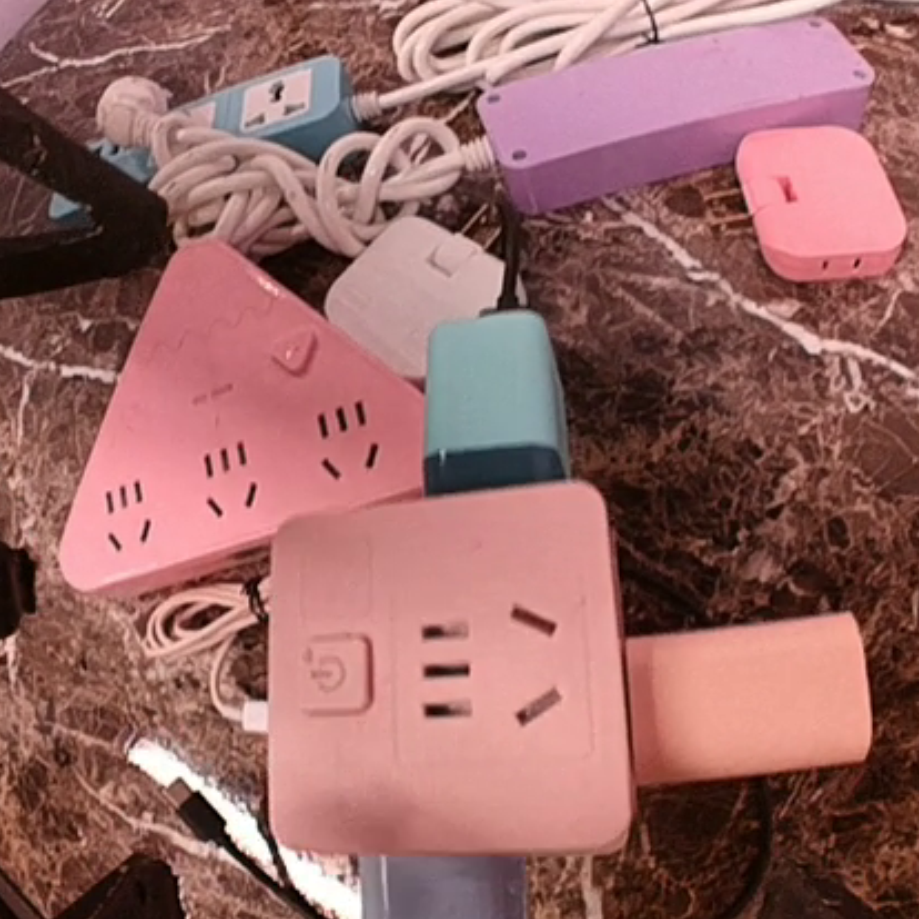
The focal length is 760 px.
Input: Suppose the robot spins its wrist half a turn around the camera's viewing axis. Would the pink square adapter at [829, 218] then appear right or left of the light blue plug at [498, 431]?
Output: Left
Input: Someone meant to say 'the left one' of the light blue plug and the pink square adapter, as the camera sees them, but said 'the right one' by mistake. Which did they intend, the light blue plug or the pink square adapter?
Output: The light blue plug
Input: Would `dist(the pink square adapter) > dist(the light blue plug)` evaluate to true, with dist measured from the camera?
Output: Yes
